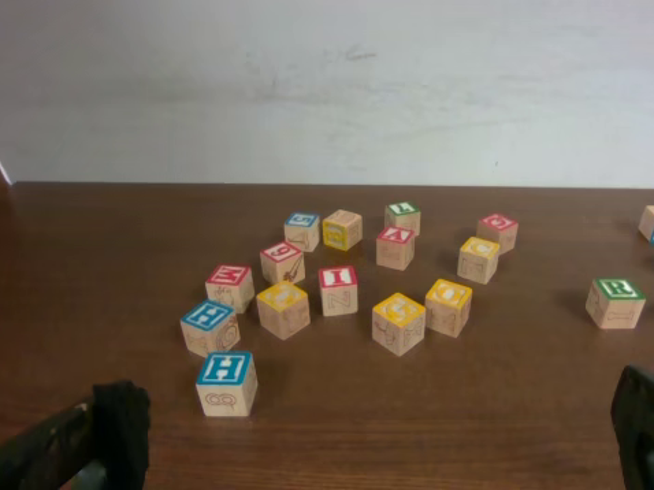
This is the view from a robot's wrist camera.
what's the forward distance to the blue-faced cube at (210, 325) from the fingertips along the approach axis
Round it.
20 centimeters
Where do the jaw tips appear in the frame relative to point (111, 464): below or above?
above
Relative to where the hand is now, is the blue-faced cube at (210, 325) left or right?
left
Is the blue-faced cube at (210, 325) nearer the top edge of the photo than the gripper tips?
yes
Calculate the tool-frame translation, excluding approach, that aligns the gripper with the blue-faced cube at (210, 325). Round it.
12 centimeters left, 13 centimeters down
